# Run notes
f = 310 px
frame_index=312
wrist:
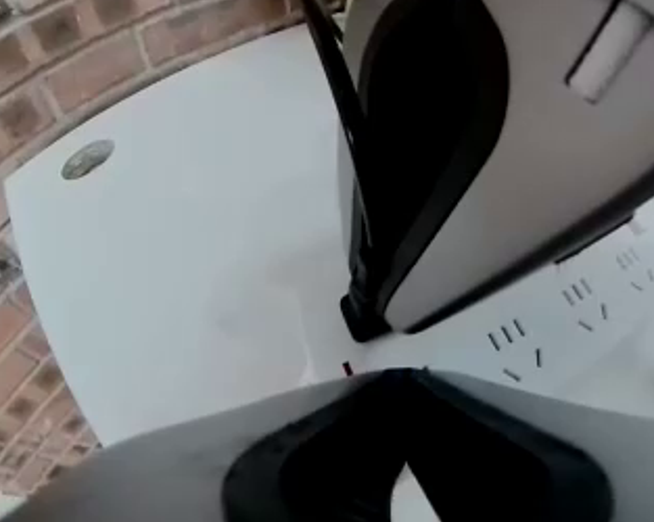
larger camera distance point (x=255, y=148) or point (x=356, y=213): point (x=255, y=148)
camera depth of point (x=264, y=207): 0.213 meters
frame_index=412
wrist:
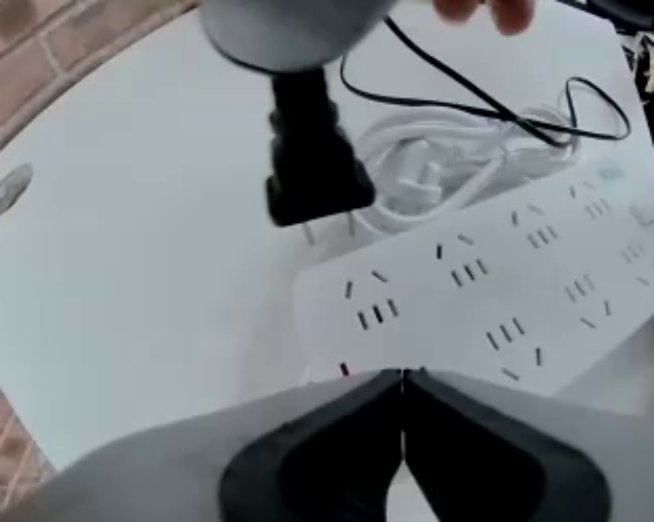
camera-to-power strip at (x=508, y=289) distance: 0.121 meters
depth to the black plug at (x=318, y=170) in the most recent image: 0.094 meters
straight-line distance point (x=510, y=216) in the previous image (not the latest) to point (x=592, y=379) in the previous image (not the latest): 0.134 meters
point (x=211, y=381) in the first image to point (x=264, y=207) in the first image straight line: 0.112 meters
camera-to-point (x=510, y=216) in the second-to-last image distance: 0.056 meters
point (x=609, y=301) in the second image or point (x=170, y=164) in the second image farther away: point (x=170, y=164) in the second image
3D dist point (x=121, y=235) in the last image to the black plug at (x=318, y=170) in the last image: 0.165 meters
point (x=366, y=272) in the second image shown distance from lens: 0.136 meters
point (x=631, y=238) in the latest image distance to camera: 0.116 meters
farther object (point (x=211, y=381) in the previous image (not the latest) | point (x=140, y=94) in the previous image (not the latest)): point (x=140, y=94) in the previous image (not the latest)
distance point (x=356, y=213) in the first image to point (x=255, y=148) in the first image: 0.181 meters
